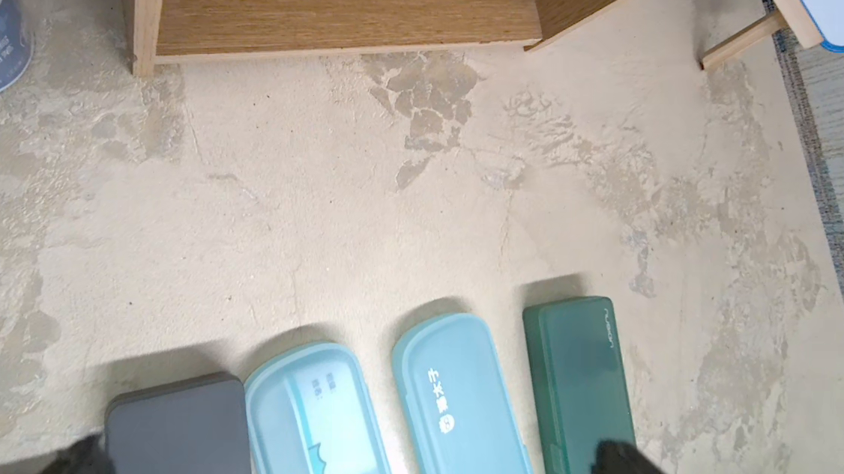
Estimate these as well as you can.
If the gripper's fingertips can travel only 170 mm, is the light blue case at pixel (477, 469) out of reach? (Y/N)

Y

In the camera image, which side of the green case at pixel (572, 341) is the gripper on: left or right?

left

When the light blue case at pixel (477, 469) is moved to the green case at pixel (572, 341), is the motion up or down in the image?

up

